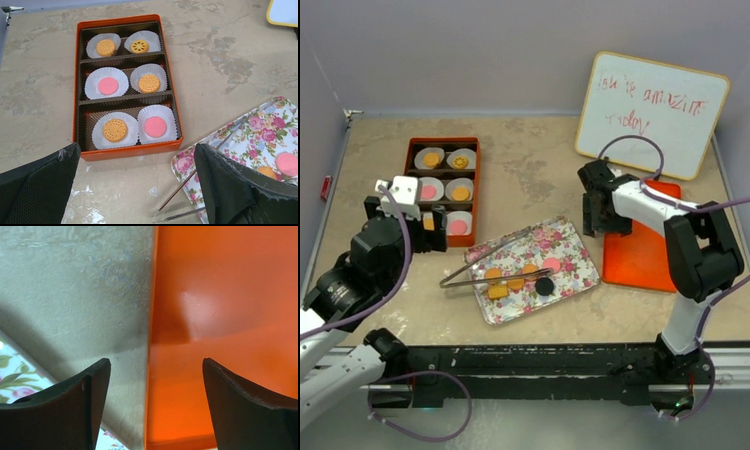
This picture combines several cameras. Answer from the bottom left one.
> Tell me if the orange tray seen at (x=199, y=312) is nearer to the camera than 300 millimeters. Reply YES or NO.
YES
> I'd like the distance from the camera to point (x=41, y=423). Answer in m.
About 0.062 meters from the camera.
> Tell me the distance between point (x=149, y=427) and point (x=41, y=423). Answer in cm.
The distance is about 16.7 centimeters.
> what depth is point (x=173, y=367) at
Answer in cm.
17.9 centimeters from the camera.
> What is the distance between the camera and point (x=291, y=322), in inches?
The camera is 7.0 inches from point (x=291, y=322).
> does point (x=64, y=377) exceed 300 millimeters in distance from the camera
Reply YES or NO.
NO
